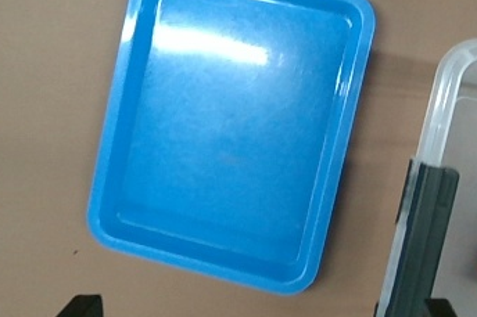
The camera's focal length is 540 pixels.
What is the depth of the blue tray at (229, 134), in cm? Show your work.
True span ≈ 26.6 cm
Opposite edges: (110, 94), (348, 149)
Apparent span = sqrt((348 - 110)^2 + (149 - 94)^2) = 244 px
Distance from the camera = focal length * true span / apparent span = 540 * 26.6 / 244 = 58.9 cm
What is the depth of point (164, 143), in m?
0.61
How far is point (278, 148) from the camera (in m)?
0.60
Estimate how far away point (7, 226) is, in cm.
63.6
